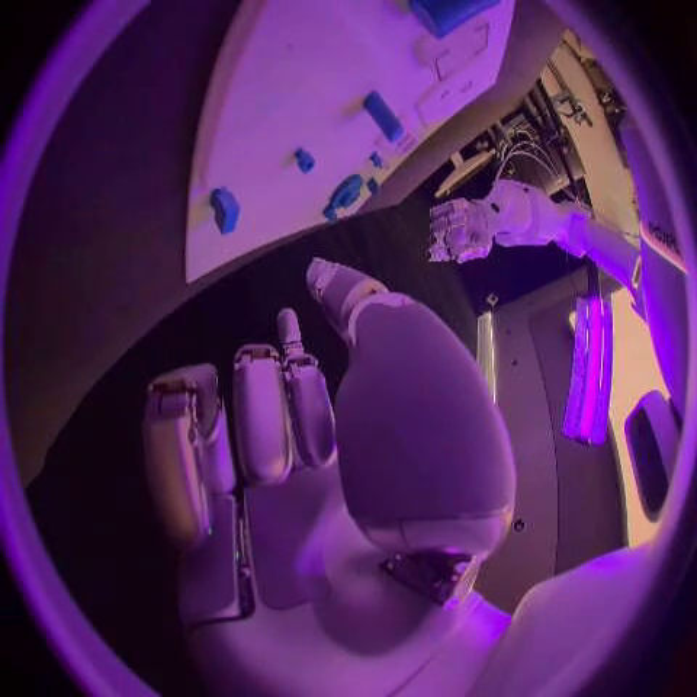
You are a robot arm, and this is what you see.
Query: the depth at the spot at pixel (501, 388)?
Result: 160.0 cm
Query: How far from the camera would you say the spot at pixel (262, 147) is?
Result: 9.9 cm
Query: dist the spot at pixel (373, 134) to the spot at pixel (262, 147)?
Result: 15.5 cm
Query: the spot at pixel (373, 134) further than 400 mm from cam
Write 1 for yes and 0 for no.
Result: 0
